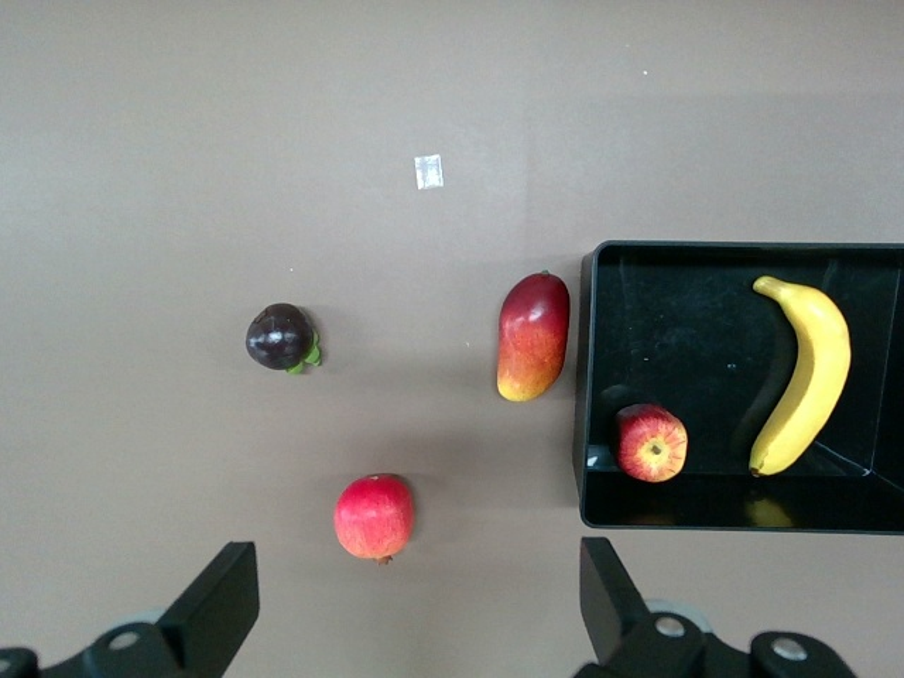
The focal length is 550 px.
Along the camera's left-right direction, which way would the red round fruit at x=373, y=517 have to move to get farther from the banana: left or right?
left
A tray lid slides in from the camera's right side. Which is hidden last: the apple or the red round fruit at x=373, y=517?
the red round fruit
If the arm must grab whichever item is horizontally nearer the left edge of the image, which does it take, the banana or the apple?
the apple
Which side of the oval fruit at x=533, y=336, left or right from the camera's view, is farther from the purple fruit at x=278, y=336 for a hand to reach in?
right
